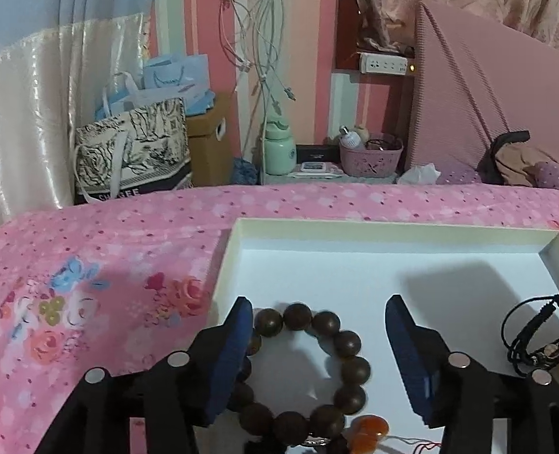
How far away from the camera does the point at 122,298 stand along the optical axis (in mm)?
212

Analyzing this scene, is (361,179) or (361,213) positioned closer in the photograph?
(361,213)

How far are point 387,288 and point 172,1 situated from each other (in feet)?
2.982

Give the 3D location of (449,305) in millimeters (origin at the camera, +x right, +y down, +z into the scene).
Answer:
(130, 61, 197)

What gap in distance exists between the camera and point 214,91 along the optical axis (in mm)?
828

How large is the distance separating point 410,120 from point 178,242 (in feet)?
2.568

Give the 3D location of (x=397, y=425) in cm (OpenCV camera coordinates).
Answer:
(6.6, 11.8, 13.7)

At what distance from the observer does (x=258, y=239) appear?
24.3cm

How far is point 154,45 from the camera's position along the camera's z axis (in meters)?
0.718

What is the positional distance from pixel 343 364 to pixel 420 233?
130mm

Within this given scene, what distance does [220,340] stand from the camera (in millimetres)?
89

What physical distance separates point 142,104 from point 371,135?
70.0 centimetres

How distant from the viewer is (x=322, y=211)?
0.914 ft

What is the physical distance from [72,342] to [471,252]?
1.150 ft

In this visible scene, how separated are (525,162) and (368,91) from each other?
1.877 feet

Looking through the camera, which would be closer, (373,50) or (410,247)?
(410,247)

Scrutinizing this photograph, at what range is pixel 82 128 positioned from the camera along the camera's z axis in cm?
44.7

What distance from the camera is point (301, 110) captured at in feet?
2.874

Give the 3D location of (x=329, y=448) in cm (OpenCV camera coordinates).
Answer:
(2.2, 11.6, 12.2)

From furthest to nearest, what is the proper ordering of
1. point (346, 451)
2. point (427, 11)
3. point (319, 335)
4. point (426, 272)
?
point (427, 11) > point (426, 272) > point (319, 335) > point (346, 451)

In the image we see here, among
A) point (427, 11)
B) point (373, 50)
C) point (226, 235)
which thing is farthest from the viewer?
point (373, 50)

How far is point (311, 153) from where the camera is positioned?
930mm

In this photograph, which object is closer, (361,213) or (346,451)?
(346,451)
